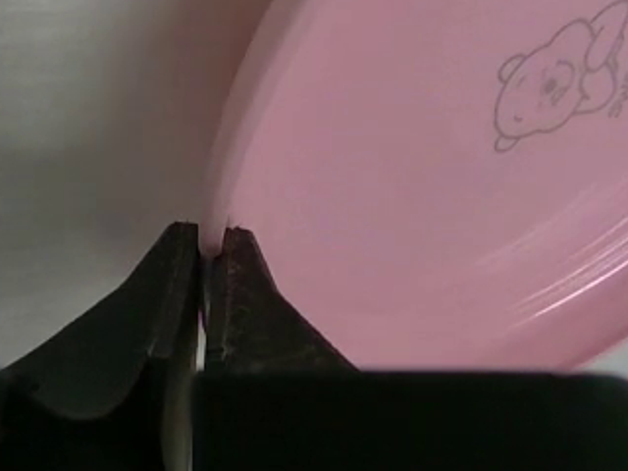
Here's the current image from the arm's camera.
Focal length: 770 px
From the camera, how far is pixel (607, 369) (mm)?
345mm
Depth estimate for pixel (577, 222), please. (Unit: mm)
234mm
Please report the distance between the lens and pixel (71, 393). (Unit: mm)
70mm
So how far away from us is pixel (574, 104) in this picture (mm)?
200mm
